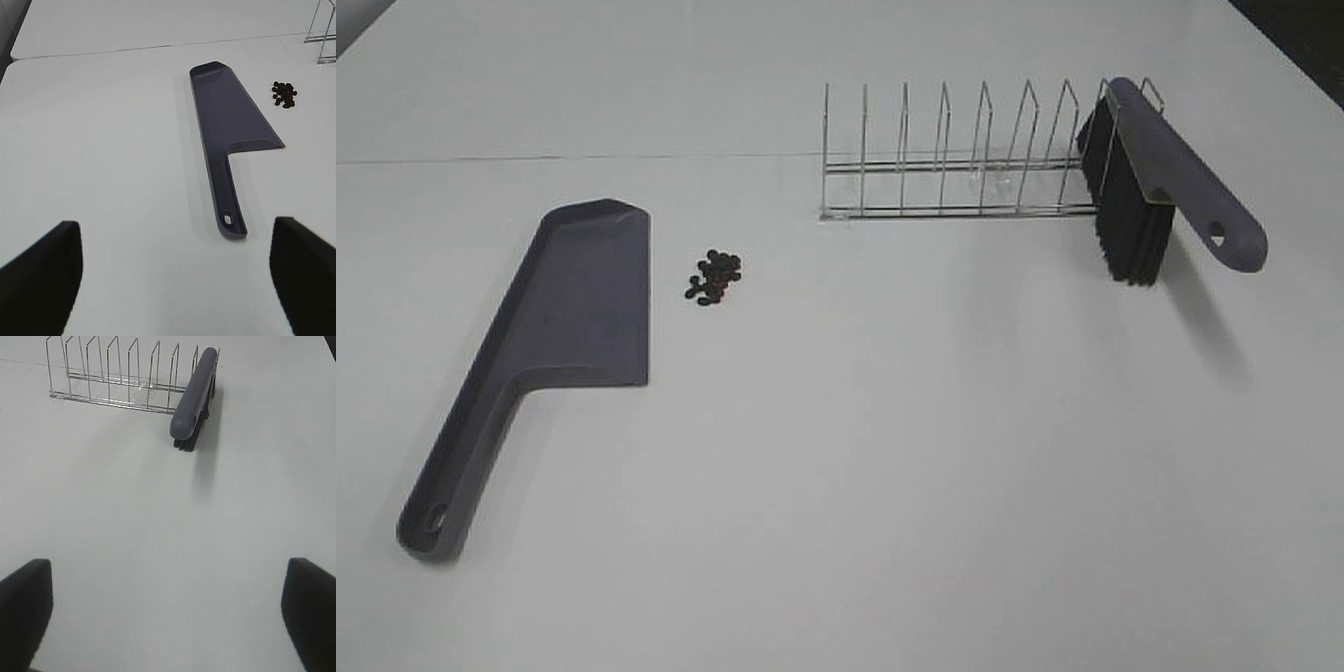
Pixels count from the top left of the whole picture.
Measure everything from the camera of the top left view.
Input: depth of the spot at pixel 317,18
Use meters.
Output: Approx. 0.692 meters.
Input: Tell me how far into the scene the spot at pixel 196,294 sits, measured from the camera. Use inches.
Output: Approx. 14.0 inches.
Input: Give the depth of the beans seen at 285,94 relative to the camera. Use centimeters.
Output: Approx. 54.8 centimeters.
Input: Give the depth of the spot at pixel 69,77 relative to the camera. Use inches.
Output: Approx. 24.3 inches.
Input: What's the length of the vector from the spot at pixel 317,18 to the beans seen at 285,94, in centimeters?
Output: Approx. 26.1 centimeters.
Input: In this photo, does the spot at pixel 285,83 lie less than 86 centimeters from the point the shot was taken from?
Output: Yes.
